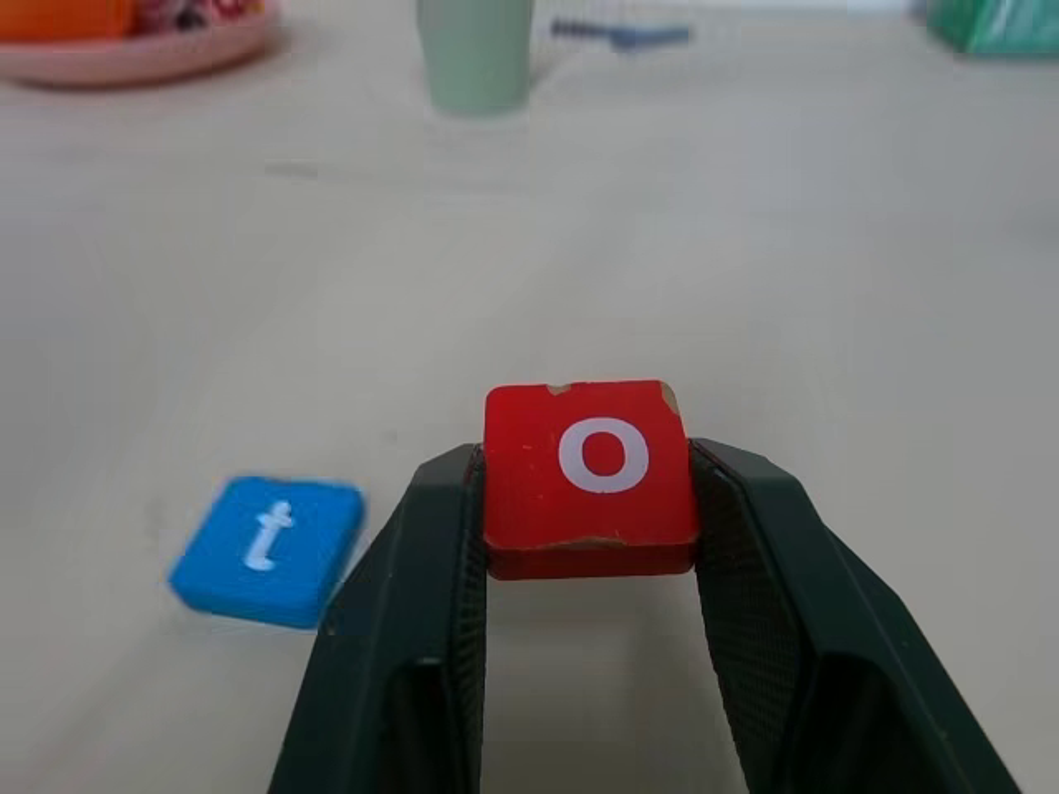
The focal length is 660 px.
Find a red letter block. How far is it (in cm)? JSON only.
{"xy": [589, 497], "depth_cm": 8.9}
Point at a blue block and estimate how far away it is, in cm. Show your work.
Pixel: (267, 554)
Edges: (198, 534), (345, 560)
Span in the image = √((345 − 198)² + (560 − 534)²) = 149 px
Real span ≈ 3.1 cm
Distance from the camera = focal length × real span ÷ span in the image = 660 × 3.1 ÷ 149 = 13.7 cm
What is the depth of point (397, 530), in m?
0.072
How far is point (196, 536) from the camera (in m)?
0.131
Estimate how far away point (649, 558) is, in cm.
8.7
